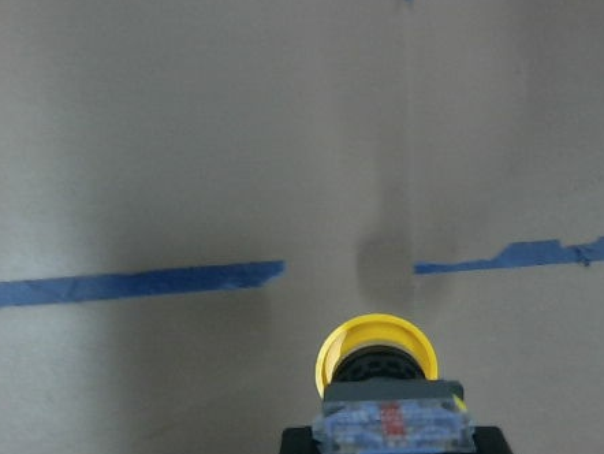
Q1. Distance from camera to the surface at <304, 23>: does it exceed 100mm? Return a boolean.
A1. True

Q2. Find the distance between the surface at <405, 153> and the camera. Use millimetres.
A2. About 248mm

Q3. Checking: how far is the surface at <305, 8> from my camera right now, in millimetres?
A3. About 240mm

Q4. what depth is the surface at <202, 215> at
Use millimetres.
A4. About 250mm

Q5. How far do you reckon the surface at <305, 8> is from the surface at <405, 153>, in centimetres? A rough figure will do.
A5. About 7cm

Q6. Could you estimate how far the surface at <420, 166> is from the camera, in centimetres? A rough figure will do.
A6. About 25cm

